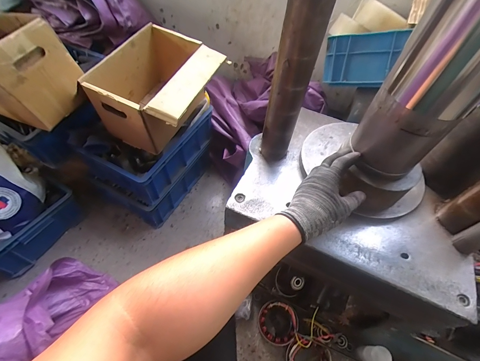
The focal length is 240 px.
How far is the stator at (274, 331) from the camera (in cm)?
73.1
